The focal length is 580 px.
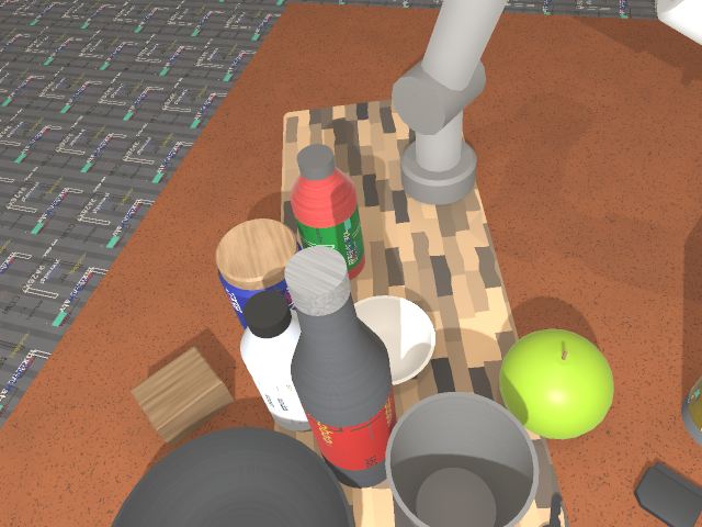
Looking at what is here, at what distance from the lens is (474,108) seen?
0.705 m

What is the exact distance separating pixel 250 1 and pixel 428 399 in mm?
2617

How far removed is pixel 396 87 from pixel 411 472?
32.9cm

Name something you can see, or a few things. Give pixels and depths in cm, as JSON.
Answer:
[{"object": "cup", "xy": [461, 463], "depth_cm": 43.2}, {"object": "block", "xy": [182, 396], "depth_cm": 46.3}, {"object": "bottle", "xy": [340, 370], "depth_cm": 31.6}, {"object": "plug", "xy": [669, 496], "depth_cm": 40.6}]

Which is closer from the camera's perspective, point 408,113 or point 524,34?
point 408,113

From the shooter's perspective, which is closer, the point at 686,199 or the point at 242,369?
the point at 242,369

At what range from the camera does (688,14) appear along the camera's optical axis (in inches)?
10.84

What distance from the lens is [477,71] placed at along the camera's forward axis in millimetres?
526

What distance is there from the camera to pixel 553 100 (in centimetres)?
69.8

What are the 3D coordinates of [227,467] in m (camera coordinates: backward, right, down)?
(-0.443, -0.094, 0.155)

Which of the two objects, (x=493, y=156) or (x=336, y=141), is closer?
(x=493, y=156)

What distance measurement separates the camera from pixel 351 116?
718 millimetres

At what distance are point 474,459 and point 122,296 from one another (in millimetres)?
373

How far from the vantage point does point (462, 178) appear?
1.922 ft

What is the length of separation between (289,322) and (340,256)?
0.393 feet

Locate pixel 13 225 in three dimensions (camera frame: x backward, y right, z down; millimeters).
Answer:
(-1865, -1080, -121)

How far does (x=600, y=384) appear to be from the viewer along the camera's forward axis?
0.401 m

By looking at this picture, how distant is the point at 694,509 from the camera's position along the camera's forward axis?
399mm
